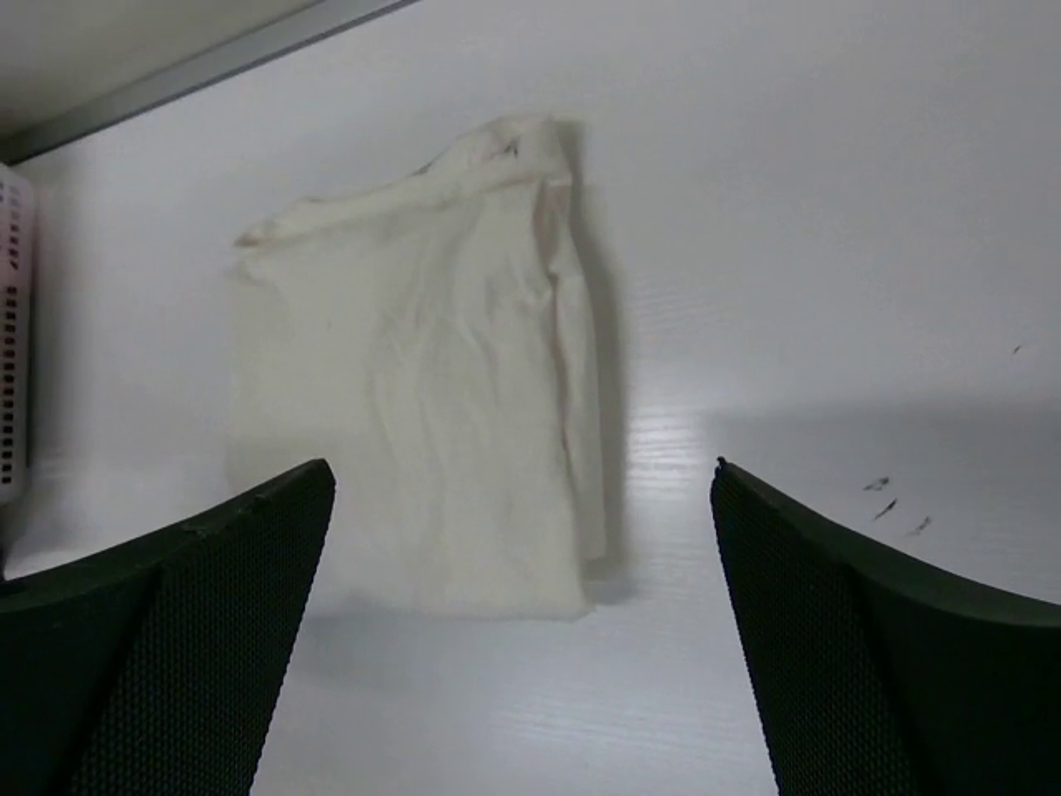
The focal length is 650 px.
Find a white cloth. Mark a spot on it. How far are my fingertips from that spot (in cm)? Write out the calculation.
Where the fingertips would meet: at (519, 477), depth ≈ 14.9 cm
White cloth: at (415, 322), depth ≈ 33.3 cm
Forward = object depth - fingertip depth = 33.3 - 14.9 = 18.4 cm
Right of the fingertips ≈ -6.1 cm
Down from the fingertips ≈ -5.5 cm
Total distance = √(forward² + right² + down²) = √(18.4² + (-6.1)² + (-5.5)²) = 20.1 cm
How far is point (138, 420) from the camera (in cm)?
48.5
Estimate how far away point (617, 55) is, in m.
0.325
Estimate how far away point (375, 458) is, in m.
0.332
